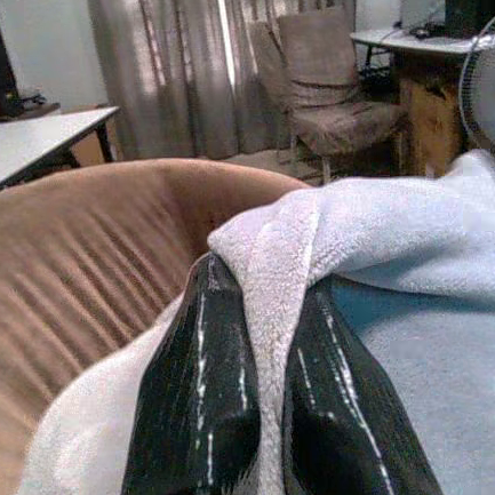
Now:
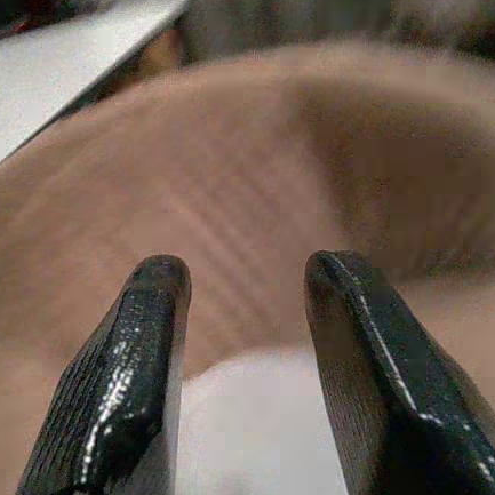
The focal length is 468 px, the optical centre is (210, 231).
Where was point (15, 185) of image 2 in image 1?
out of view
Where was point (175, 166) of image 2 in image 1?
[68, 229]
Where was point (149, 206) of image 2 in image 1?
[44, 256]
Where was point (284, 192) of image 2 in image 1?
[150, 254]
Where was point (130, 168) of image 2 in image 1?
[34, 229]
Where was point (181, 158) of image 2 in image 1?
[73, 224]
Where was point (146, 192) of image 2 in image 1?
[44, 246]
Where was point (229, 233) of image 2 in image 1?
[105, 280]
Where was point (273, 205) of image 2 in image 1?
[142, 262]
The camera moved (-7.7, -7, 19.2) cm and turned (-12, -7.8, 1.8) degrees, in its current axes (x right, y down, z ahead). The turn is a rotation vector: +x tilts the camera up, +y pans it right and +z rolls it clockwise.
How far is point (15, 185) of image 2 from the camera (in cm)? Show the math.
Match in image 1: out of view, so can't triangulate
Depth by eye: about 43.1 cm
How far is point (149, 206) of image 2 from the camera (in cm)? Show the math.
Match in image 1: (44, 256)
Lens distortion: small
Without the rotation = (44, 256) rotated by (12, 7.8, -1.8) degrees = (111, 162)
Parallax in y = 162 - 206 = -44 px
Pixels from centre = 162 - 231 = -69 px
Depth = (focal length * move down - pixels from centre * move ahead) / parallax = (468 * (-7) - (-69) * 19.2) / (-44) = (-3276 - (-1324.8)) / (-44) = -1951.2 / (-44) = 44.3 cm
